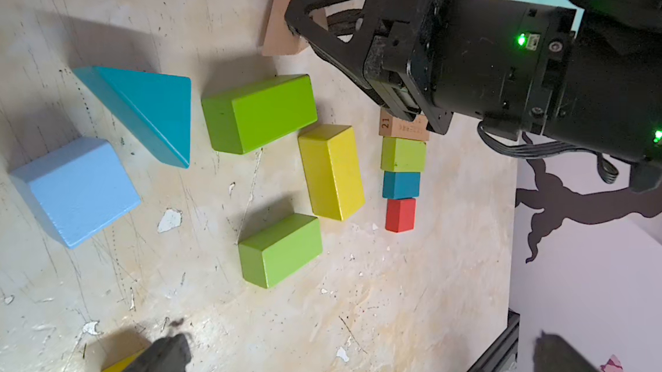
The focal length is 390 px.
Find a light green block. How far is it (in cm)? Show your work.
Position in the image: (285, 246)
Edges: (242, 271), (319, 231)
Apparent size = sqrt((319 - 242)^2 + (271 - 231)^2) = 87 px
True size: about 5.5 cm
Depth = focal length * true size / apparent size = 390 * 5.5 / 87 = 24.7 cm
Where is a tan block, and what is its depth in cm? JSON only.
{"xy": [274, 47], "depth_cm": 24.9}
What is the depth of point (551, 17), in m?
0.172
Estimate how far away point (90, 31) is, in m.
0.177
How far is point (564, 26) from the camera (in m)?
0.171
